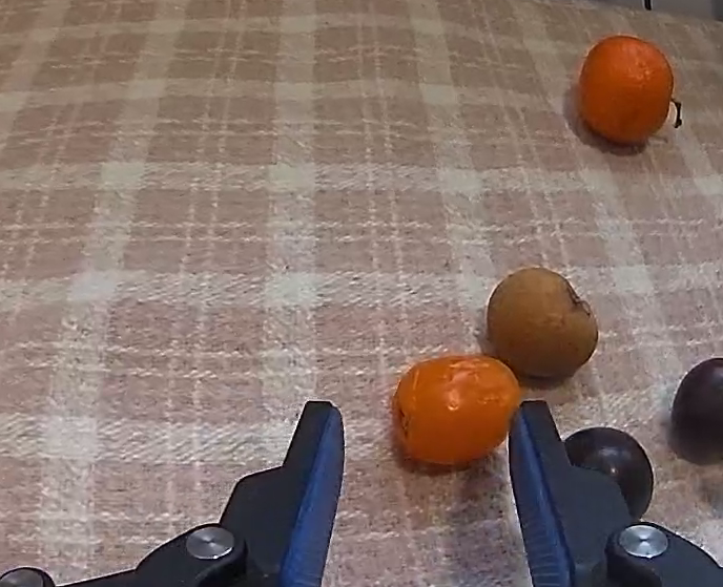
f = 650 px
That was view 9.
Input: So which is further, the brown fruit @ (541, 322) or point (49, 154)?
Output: point (49, 154)
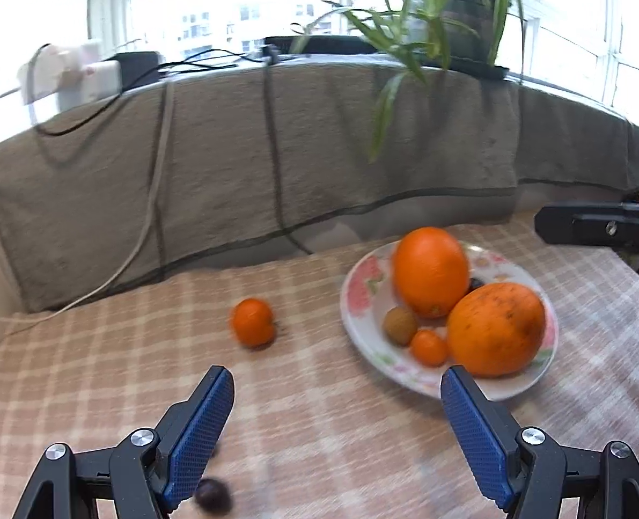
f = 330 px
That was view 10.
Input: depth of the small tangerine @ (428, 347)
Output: 21.9 cm
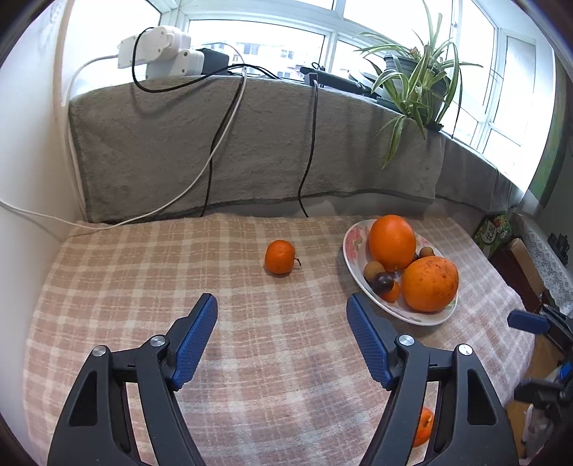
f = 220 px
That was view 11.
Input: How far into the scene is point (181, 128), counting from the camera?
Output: 23.0 cm
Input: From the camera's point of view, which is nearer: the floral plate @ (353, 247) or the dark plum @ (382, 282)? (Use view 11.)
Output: the dark plum
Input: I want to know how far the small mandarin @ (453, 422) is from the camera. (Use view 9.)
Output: 12.7 cm
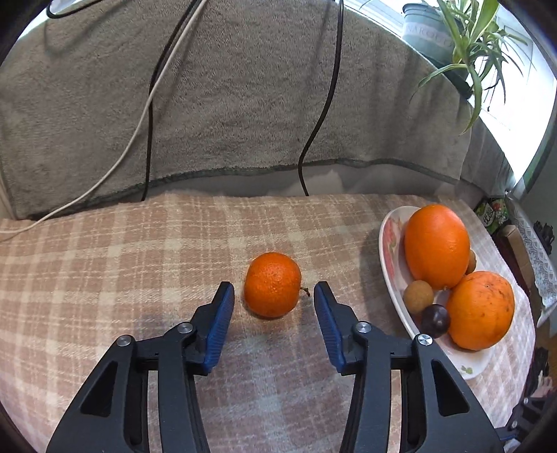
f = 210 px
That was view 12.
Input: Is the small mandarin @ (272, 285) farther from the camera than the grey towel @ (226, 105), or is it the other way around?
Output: the grey towel
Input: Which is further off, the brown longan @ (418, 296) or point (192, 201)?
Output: point (192, 201)
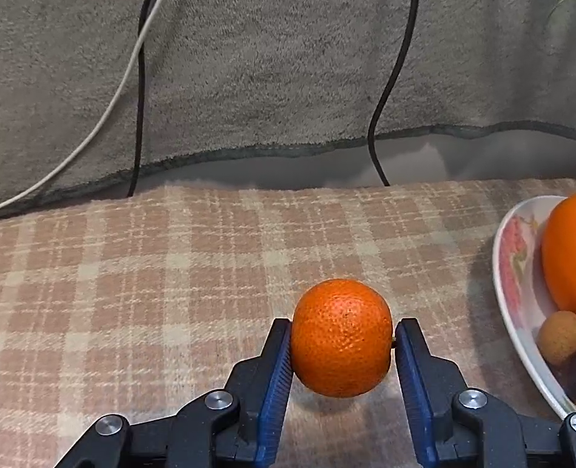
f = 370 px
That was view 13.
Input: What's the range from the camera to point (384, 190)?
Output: 23.6 cm
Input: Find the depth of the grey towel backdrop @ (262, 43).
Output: 17.8 cm
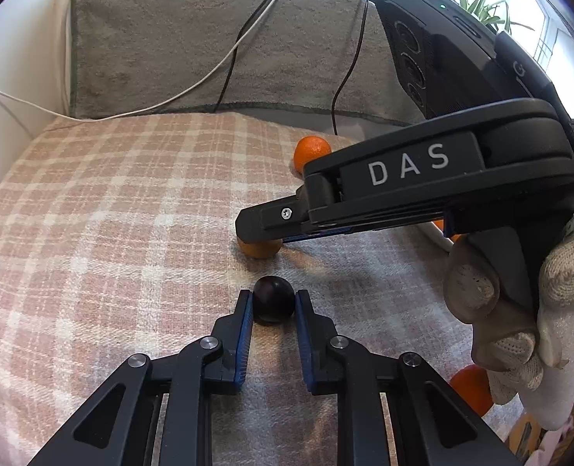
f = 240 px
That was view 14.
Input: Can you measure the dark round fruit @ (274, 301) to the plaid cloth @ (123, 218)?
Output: 11.0 cm
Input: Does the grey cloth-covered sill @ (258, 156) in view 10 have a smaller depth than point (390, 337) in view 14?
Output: no
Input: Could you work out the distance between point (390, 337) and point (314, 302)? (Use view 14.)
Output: 5.5 cm
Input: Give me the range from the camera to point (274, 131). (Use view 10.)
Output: 29.4 cm
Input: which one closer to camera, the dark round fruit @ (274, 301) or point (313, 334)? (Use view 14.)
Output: point (313, 334)
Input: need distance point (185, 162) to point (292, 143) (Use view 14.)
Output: 11.8 cm
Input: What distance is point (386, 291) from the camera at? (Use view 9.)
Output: 16.2 cm
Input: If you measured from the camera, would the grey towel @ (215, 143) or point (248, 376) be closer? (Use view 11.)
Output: point (248, 376)
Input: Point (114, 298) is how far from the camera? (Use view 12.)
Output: 10.6 cm
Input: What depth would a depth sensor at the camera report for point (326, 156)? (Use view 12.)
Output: 21.6 cm
